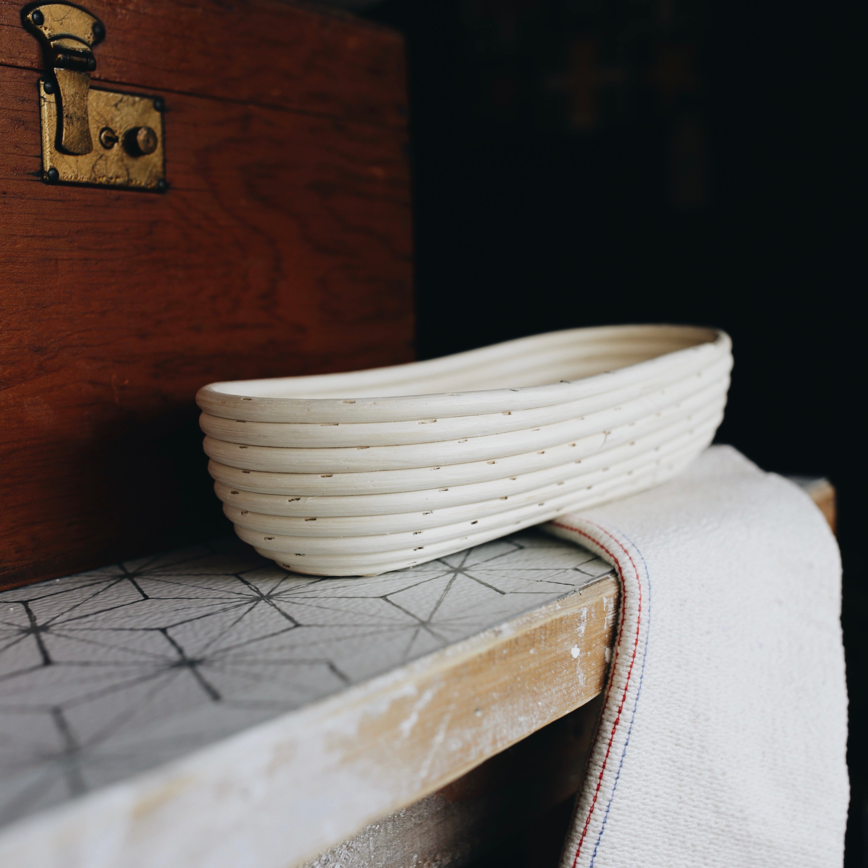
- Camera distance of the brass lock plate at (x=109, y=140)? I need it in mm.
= 622
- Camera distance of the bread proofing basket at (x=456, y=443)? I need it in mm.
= 551
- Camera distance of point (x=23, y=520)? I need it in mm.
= 610
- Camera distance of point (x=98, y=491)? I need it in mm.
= 637
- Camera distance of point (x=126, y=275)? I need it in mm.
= 637
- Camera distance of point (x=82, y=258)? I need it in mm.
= 617
